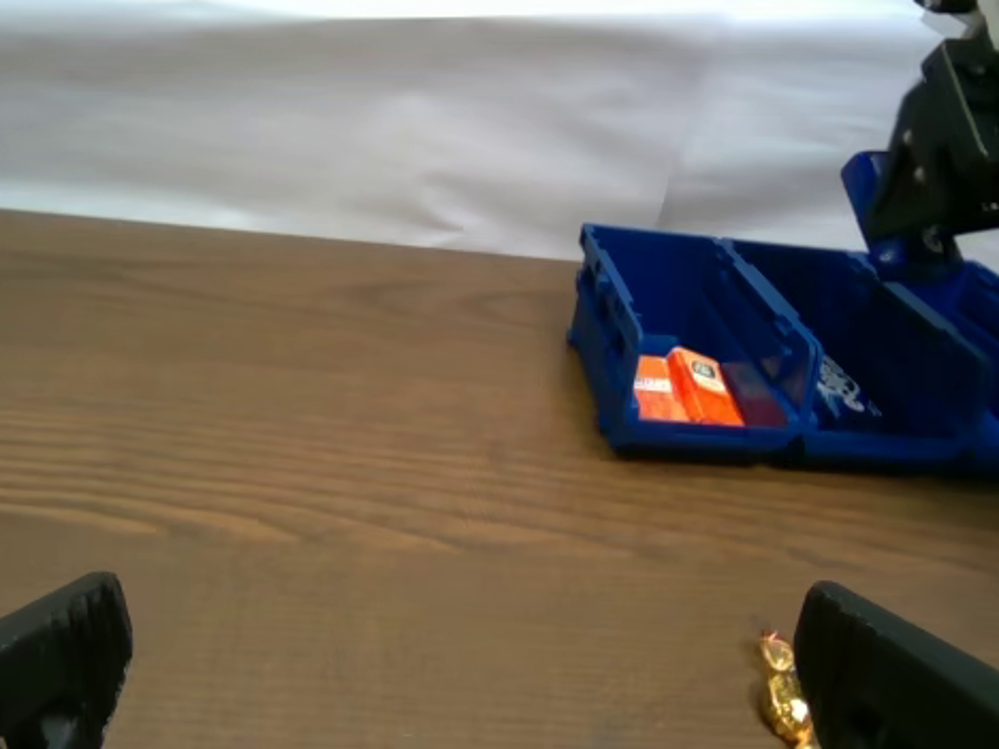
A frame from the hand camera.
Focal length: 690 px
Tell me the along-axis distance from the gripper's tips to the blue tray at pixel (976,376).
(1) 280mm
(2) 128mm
(1)
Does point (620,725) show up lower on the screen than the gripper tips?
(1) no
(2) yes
(2)
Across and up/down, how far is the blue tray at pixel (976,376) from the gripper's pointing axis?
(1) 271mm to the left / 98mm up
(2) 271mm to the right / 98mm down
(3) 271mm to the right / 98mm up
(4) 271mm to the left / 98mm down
(2)
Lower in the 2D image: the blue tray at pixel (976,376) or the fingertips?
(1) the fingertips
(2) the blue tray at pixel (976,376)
(1)
